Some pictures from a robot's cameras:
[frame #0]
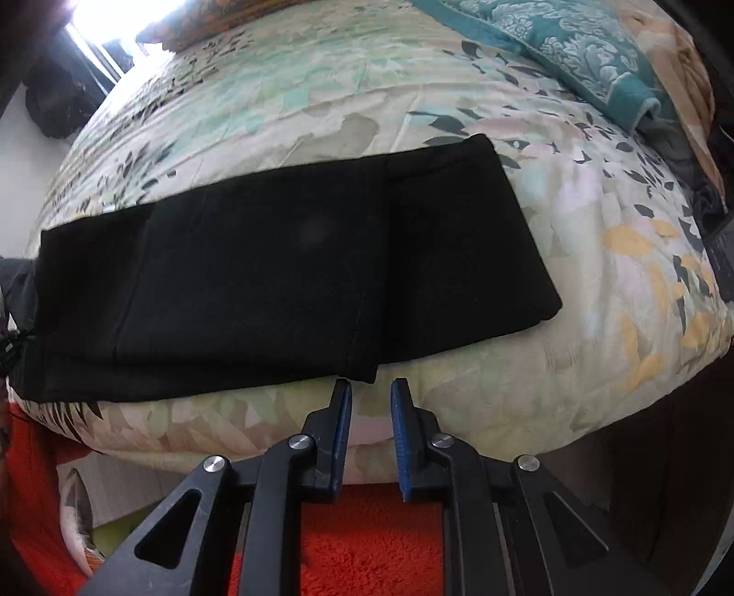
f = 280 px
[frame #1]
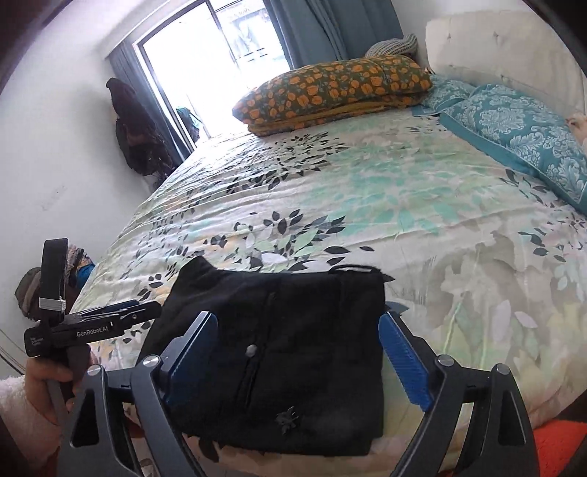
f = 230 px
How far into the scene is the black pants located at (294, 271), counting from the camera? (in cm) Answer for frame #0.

13.7 centimeters

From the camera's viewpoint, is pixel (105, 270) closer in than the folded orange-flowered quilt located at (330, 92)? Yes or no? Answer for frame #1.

Yes

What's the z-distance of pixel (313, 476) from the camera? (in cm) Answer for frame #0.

6.5 centimeters

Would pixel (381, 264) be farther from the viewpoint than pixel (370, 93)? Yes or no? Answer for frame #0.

No

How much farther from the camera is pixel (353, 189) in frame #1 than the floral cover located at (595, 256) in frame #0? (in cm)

32.8 centimeters

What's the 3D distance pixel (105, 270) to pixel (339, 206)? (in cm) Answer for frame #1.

83.1 centimeters

